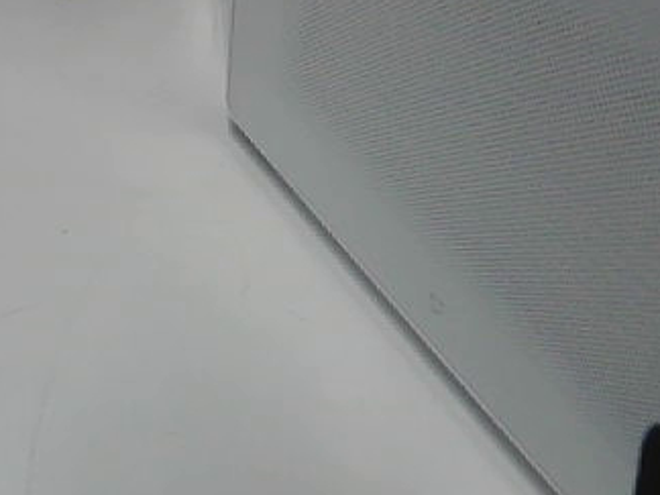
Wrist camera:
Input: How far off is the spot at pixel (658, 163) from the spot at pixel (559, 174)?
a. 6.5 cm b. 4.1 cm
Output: b.
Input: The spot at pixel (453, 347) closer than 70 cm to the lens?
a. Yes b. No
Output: a.
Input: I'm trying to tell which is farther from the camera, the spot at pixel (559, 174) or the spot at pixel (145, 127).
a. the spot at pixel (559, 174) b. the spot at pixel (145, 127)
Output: b.
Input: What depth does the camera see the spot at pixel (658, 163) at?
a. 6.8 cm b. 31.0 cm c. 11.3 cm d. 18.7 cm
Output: b.
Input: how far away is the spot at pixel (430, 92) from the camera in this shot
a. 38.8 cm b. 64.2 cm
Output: a.
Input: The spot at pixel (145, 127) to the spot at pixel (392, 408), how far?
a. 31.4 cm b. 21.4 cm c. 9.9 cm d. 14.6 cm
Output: b.
